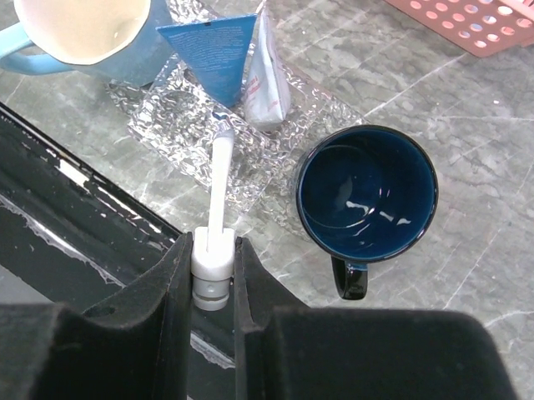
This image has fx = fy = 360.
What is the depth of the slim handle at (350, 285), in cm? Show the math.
Actual span ~ 2.6 cm
Opposite edges: (350, 262), (350, 299)
Span in pixels = 299 - 262 = 37 px
Distance = focal length * actual span / span in pixels = 360 * 2.6 / 37 = 25.3 cm
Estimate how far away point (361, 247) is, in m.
0.256
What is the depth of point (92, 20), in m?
0.273
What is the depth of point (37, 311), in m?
0.033
